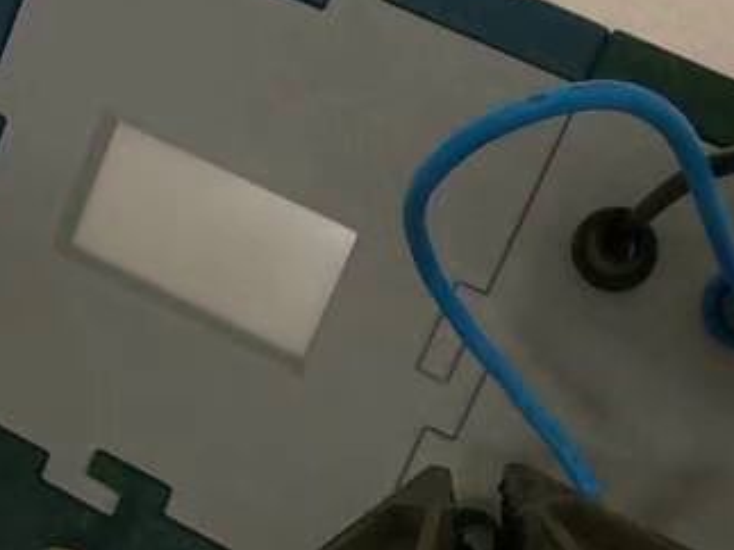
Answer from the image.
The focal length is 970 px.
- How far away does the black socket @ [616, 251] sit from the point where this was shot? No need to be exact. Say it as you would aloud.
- Six inches.
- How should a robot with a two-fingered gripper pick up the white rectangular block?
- It should align its fingers with the two long, parallel sides of the block and close them gently before lifting straight up.
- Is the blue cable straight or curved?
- The blue cable is curved into a broad arch.
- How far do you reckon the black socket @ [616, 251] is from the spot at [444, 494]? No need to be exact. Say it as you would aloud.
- Two inches.
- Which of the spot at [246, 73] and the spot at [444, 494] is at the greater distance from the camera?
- The spot at [246, 73].
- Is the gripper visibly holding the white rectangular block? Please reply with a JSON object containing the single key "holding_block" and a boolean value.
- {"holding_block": false}
